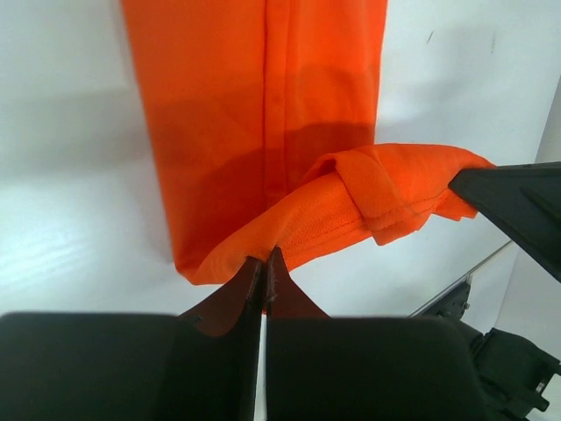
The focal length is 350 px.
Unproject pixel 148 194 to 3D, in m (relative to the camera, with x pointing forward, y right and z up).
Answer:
(0.192, -0.074, 0.011)

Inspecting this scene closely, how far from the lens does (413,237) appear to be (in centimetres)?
39.6

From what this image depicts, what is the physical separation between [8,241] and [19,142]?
0.155 ft

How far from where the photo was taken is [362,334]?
0.033m

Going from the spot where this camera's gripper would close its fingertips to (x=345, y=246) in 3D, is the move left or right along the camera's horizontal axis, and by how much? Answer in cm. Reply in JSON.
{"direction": "right", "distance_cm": 3.9}

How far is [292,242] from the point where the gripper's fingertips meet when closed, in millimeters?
13

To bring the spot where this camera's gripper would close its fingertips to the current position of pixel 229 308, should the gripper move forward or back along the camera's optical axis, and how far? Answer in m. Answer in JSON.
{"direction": "back", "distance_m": 0.068}

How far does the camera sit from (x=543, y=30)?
41.9 cm

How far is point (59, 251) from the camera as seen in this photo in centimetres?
17.4

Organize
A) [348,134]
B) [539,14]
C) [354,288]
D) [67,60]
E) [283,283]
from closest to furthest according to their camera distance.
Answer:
[283,283] < [67,60] < [348,134] < [354,288] < [539,14]

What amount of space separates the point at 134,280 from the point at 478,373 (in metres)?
0.418

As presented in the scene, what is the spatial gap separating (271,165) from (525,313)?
71.1cm

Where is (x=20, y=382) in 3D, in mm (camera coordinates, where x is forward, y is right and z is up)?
(30, -23, -15)

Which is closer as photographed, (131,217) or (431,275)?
(131,217)

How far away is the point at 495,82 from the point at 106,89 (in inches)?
16.24

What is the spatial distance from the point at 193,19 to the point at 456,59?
0.888 feet

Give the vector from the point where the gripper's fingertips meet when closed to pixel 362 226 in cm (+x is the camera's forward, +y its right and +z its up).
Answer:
(2.4, 4.7, 1.0)

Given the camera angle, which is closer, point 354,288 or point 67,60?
point 67,60

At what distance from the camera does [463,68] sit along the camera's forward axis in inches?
13.45

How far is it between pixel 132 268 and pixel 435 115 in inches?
12.03

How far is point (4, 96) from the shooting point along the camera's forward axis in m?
0.142

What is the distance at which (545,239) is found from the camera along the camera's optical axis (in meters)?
0.186

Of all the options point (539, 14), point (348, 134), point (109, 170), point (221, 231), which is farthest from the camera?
point (539, 14)

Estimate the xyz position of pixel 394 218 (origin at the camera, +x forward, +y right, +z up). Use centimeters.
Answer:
(17.4, 5.7, -0.3)

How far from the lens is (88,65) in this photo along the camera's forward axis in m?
0.155

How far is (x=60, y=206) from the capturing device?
0.550ft

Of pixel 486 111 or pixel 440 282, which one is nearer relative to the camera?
pixel 486 111
